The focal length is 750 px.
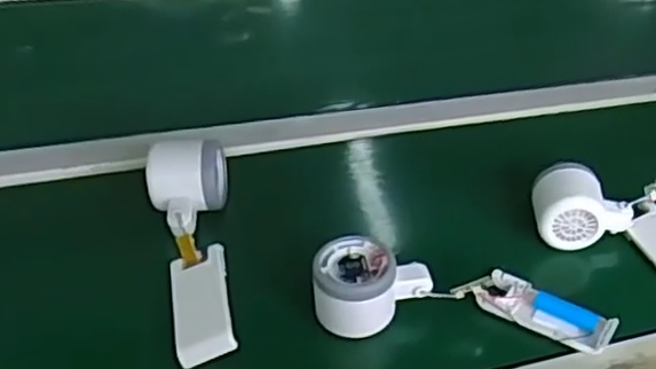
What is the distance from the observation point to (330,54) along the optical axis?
41.84 inches

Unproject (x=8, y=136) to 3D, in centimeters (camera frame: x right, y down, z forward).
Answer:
(-32.9, -4.7, 88.7)

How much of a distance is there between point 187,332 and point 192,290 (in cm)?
3.9

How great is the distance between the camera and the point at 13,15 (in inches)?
33.67

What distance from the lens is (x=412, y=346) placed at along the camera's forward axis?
22.78 inches

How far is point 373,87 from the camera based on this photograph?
1.130m

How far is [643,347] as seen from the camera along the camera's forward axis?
50.6 cm

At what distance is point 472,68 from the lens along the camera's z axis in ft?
4.023

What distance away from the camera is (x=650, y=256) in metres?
0.588

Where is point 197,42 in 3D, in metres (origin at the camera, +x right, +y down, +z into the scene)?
(-0.136, -0.155, 0.891)

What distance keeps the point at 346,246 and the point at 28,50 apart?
485 millimetres

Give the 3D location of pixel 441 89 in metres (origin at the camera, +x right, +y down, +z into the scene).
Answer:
(0.189, -0.152, 1.210)

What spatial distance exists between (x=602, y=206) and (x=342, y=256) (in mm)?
218

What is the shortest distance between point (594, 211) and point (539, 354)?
0.130m

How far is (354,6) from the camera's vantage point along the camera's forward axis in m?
1.049

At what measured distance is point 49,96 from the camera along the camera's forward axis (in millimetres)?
883

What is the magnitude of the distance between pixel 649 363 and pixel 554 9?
2.862ft
